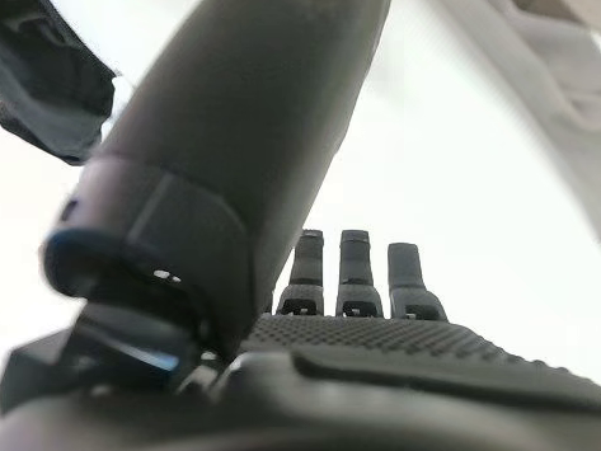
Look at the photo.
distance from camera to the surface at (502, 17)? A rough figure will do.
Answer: Roughly 13 inches from the viewpoint.
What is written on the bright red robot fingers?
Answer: The fingers are black or dark grey, not red, and no writing is visible
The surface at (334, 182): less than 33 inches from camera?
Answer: yes
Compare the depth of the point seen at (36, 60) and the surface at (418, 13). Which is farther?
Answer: The point seen at (36, 60) is the farther one.
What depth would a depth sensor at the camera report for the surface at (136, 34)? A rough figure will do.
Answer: Maybe 17 inches.
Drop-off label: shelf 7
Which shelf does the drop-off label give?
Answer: Shelf 7
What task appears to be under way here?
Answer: Possibly handling cloth or clothing
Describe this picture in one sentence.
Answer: A close, partly blurred view shows a dark robotic hand with several fingers against a bright white background, with dark fabric at the upper left and pale fabric at the upper right.
